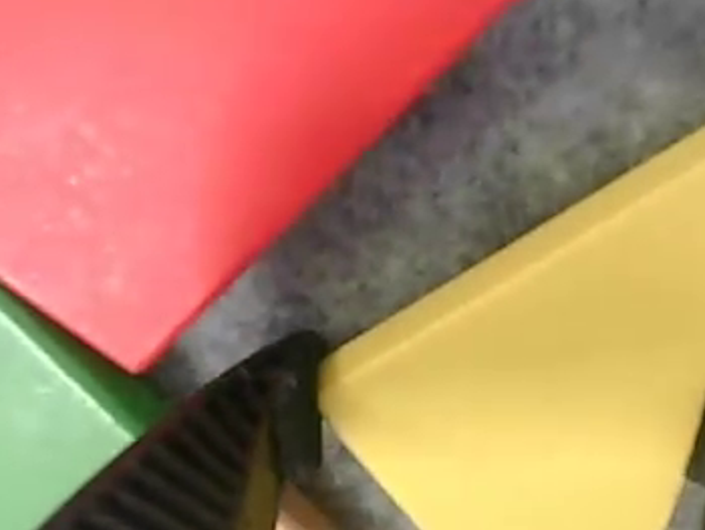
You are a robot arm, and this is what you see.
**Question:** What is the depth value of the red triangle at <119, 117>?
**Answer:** Approx. 0.097 m.

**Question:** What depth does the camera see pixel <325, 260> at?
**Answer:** Approx. 0.115 m.

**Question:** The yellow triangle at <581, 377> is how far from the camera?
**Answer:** Approx. 0.107 m.

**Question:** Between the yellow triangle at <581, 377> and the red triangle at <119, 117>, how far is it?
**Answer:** Approx. 0.060 m.

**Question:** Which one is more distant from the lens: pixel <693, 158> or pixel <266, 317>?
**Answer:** Pixel <266, 317>.

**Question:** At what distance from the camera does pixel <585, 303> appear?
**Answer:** Approx. 0.103 m.

